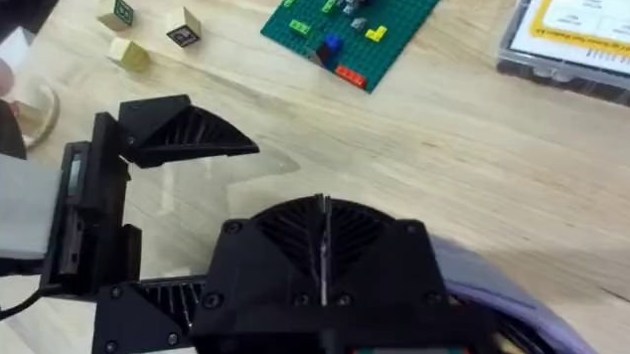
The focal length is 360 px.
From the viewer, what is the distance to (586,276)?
257mm

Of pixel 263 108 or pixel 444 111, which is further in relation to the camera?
pixel 263 108

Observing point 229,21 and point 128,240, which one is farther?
point 229,21

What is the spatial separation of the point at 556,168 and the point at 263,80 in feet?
0.96

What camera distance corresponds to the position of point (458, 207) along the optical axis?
298mm

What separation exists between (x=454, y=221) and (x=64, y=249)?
276 millimetres

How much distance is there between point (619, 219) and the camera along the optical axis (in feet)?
0.85

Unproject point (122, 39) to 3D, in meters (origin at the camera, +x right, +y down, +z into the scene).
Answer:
(-0.242, -0.174, 0.458)

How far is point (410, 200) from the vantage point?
313 mm

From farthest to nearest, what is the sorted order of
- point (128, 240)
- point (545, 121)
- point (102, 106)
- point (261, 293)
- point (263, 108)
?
point (102, 106) → point (263, 108) → point (545, 121) → point (128, 240) → point (261, 293)

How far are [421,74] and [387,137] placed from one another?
0.07 meters

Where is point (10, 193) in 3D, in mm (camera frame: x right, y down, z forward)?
(-176, 9, 212)

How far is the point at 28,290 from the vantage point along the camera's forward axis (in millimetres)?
433

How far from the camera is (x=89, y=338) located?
387 millimetres

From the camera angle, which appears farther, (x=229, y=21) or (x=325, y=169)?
(x=229, y=21)

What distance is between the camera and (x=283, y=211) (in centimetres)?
15.9

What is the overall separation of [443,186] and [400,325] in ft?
0.75

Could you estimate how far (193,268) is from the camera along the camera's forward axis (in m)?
0.37

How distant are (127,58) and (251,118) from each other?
196 mm

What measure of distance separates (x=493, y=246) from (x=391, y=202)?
0.09 m

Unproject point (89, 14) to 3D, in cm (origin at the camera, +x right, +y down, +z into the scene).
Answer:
(-33.9, -24.6, 54.8)

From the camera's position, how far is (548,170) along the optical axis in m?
0.28

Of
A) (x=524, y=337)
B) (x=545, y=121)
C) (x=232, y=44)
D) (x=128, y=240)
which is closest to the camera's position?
(x=524, y=337)
